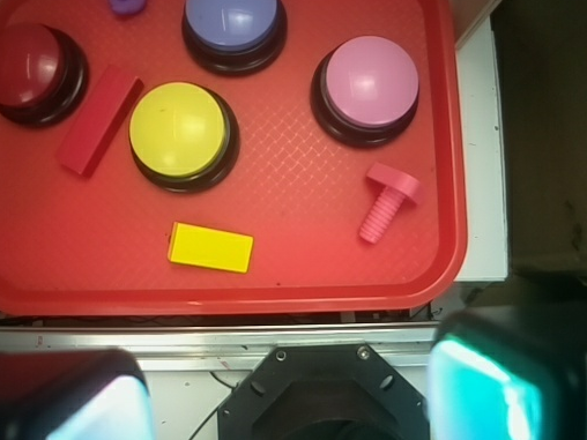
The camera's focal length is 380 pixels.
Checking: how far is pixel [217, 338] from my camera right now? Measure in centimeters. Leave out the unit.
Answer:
27.6
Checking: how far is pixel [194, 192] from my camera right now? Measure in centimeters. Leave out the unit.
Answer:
30.2
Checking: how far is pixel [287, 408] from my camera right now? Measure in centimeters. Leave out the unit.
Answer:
22.9
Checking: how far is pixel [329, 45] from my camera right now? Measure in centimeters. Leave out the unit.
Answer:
32.4
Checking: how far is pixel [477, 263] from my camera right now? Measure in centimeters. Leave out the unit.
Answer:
31.4
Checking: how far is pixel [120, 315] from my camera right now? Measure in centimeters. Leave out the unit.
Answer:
29.1
